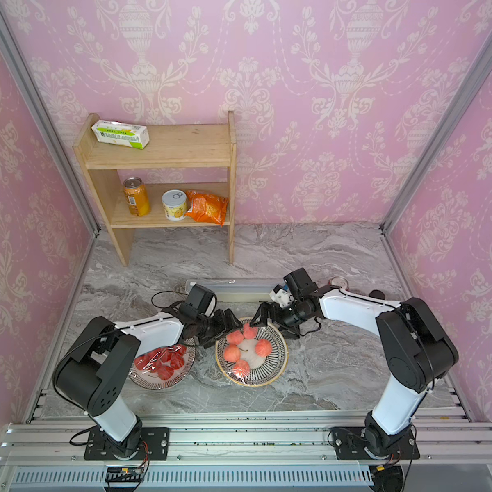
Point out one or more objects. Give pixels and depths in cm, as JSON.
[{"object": "striped plate of peaches", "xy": [252, 356], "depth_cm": 88.8}, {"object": "patterned plate of strawberries", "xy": [161, 369], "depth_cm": 83.7}, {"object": "white green carton box", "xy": [126, 133], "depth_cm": 79.3}, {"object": "white yellow snack cup", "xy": [174, 201], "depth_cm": 92.3}, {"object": "red soda can", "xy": [337, 280], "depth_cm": 92.8}, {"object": "aluminium base rail frame", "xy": [210, 452], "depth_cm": 74.8}]
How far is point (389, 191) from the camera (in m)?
1.140
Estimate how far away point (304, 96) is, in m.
0.869
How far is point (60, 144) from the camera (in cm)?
96.0
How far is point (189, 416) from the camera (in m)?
0.814
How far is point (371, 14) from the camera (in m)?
0.724
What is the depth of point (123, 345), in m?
0.479
